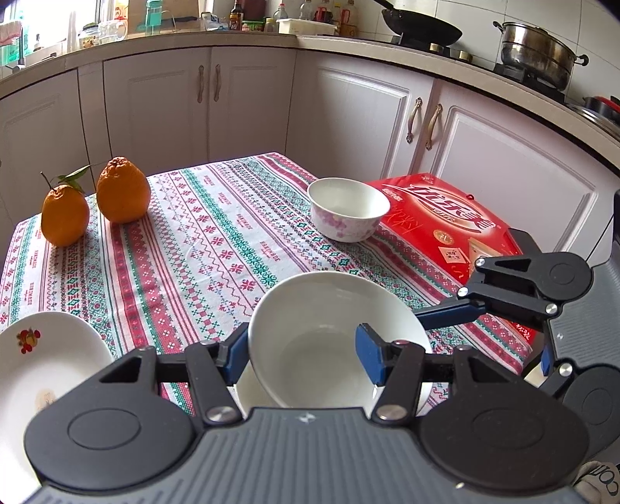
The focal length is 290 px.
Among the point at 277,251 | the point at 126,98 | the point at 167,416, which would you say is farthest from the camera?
the point at 126,98

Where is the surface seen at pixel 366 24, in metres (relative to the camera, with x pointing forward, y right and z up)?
(1.110, 0.312, 1.236)

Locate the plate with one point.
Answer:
(47, 372)

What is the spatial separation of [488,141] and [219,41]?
2.927 feet

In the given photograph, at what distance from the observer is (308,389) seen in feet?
0.502

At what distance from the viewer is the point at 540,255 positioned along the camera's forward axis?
0.143 metres

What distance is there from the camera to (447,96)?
2.056 feet

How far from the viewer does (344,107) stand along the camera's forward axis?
0.915m

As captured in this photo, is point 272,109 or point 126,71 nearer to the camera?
point 126,71

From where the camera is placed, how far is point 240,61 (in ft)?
2.828

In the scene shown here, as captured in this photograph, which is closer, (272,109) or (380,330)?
(380,330)

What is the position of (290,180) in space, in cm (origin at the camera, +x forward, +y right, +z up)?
(49.3, -2.8, 14.0)

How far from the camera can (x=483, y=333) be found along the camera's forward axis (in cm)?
28.6

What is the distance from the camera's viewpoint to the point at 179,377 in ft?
0.285

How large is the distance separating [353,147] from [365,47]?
36.6 centimetres

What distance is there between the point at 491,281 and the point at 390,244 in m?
0.222

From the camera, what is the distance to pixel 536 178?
0.522 metres

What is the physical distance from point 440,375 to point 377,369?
26 millimetres
